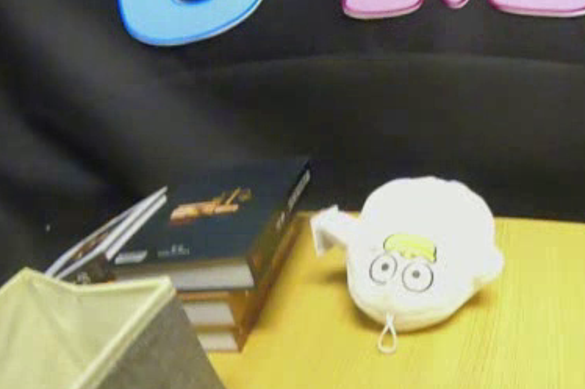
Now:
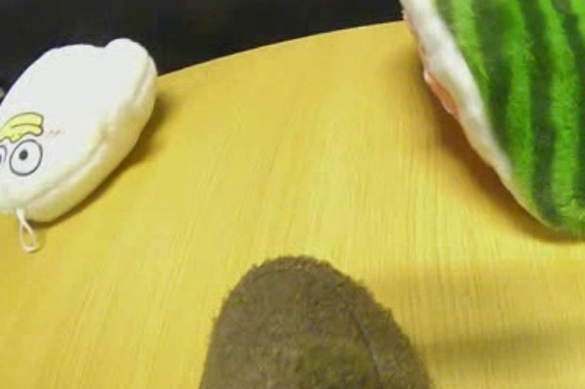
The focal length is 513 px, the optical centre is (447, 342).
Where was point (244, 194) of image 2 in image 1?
out of view
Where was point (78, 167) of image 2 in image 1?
[444, 295]
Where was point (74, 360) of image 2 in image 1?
out of view
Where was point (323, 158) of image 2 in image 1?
out of view
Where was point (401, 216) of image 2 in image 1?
out of view
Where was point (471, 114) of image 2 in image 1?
out of view
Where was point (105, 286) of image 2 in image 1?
out of view
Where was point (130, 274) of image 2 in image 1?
out of view
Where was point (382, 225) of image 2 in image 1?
out of view
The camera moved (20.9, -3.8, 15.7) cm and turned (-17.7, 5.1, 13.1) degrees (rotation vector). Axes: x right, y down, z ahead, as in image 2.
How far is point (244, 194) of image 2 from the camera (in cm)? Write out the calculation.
In image 1: out of view, so can't triangulate
Estimated depth ≈ 30.1 cm
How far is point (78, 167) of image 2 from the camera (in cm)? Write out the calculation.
In image 1: (444, 295)
Lens distortion: too large to triangulate
Estimated depth ≈ 29.7 cm
